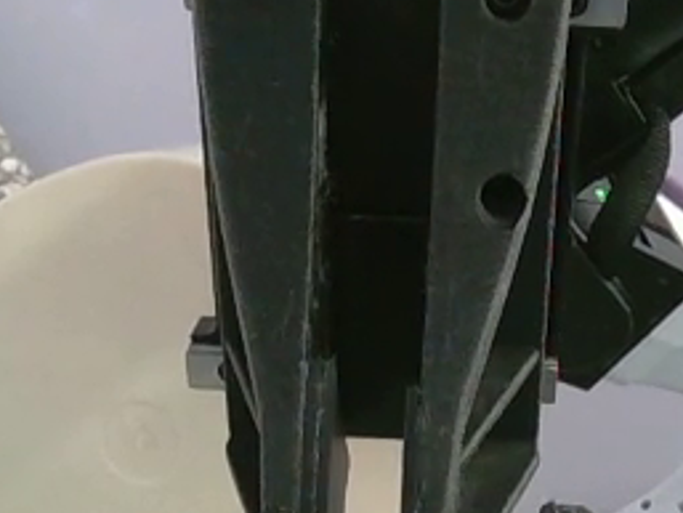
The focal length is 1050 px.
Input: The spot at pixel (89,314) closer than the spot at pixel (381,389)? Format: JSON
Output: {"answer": false}
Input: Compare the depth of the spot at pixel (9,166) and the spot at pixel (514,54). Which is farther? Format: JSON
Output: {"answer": "spot at pixel (9,166)"}
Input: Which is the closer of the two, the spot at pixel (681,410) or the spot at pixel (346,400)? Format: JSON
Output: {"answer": "spot at pixel (346,400)"}
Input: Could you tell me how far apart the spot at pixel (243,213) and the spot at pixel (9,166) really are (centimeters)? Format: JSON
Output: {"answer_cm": 62}
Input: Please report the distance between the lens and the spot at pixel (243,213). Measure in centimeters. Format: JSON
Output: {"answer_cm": 18}
